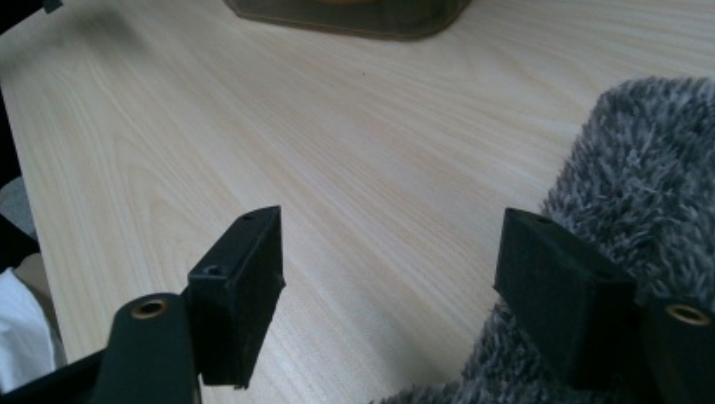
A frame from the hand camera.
Of the spot at pixel (144, 97) and the spot at pixel (639, 240), the shallower in depth is the spot at pixel (639, 240).
In camera coordinates, the cloth seen at (646, 205) has a depth of 9.3 cm.
The range from the camera to the spot at pixel (445, 325) is 13.1 cm.
Weighing the spot at pixel (590, 274) against the spot at pixel (361, 26) for camera distance, the nearer is the spot at pixel (590, 274).
The real-world distance between the cloth seen at (646, 205) and the spot at pixel (361, 26) is approximately 18.9 cm.
The distance between the camera and the spot at pixel (531, 148) comes out to 15.9 cm.
